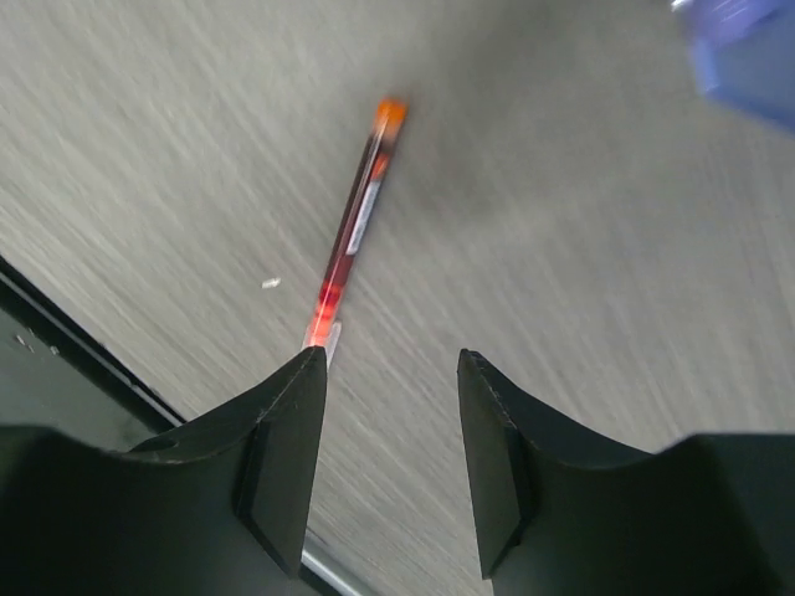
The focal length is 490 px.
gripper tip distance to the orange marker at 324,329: 7.6cm
